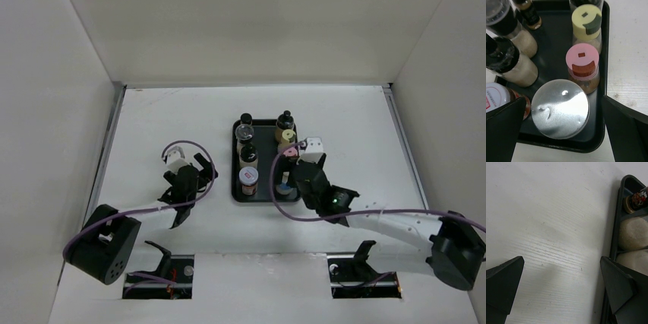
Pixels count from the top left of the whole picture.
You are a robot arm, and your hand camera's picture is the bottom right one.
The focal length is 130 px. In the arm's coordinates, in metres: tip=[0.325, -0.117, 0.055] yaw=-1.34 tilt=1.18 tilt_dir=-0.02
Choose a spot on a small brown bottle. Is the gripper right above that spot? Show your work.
Small brown bottle: at (644, 196)
Going straight down, the gripper lands at: (546, 262)
Gap right in the image ≈ 0.172 m
Gap up in the image ≈ 0.129 m
Image right, in the arm's axes = (cos(yaw), sin(yaw)) = (cos(-1.34), sin(-1.34)) = (0.229, -0.973)
Image up, in the arm's axes = (-sin(yaw), cos(yaw)) = (0.973, 0.229)
Move = gap right * image right + gap up * image up = 0.172 * (0.229, -0.973) + 0.129 * (0.973, 0.229) = (0.165, -0.138) m
New position = tip + move = (0.325, -0.117) + (0.165, -0.138) = (0.490, -0.255) m
Length of the move = sqrt(0.165^2 + (-0.138)^2) = 0.215 m
Lined up (within 0.02 m)? 0.215 >= 0.02, so no
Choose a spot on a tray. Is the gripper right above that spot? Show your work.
Tray: at (618, 212)
Going straight down, the gripper lands at: (546, 262)
Gap right in the image ≈ 0.134 m
Gap up in the image ≈ 0.098 m
Image right, in the arm's axes = (cos(yaw), sin(yaw)) = (cos(-1.34), sin(-1.34)) = (0.229, -0.973)
Image up, in the arm's axes = (-sin(yaw), cos(yaw)) = (0.973, 0.229)
Move = gap right * image right + gap up * image up = 0.134 * (0.229, -0.973) + 0.098 * (0.973, 0.229) = (0.126, -0.108) m
New position = tip + move = (0.325, -0.117) + (0.126, -0.108) = (0.451, -0.225) m
Length of the move = sqrt(0.126^2 + (-0.108)^2) = 0.166 m
Lined up (within 0.02 m)? 0.166 >= 0.02, so no
